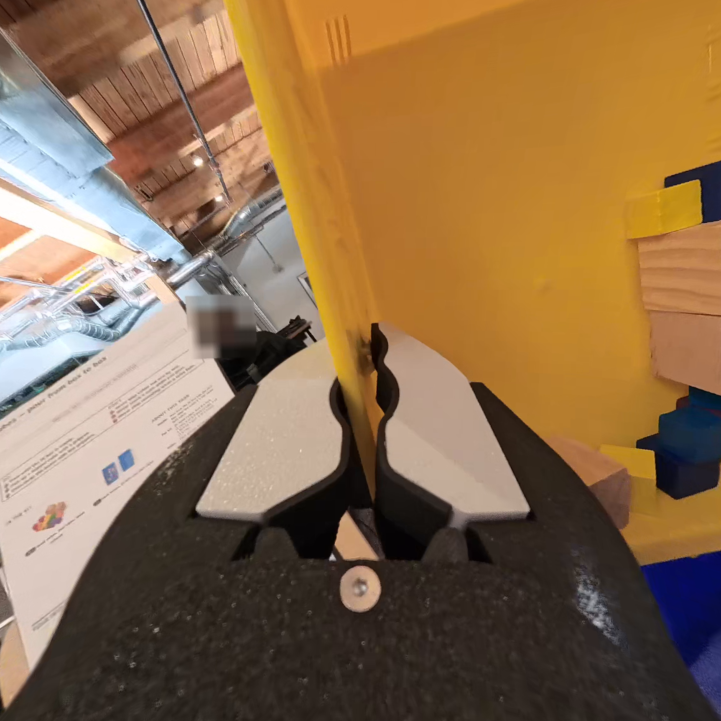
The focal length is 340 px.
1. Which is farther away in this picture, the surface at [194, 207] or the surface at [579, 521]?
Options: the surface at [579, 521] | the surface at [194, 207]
the surface at [194, 207]
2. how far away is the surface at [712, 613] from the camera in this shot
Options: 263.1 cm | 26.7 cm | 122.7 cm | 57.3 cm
26.7 cm
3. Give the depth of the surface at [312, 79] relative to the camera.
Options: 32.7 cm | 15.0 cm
15.0 cm
